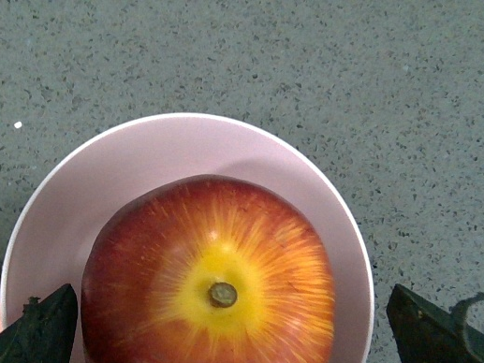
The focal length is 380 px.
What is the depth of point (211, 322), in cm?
8.7
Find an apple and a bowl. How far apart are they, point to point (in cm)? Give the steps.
Apple: pixel (207, 284), depth ≈ 9.0 cm
Bowl: pixel (147, 153), depth ≈ 13.7 cm
Offset in the image plane ≈ 4.6 cm
Depth offset = 13.7 − 9.0 = 4.7 cm
Total distance = √(offset in the image plane² + depth offset²) = √(4.6² + 4.7²) = 6.6 cm
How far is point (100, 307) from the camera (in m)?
0.090
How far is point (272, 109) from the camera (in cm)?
19.2
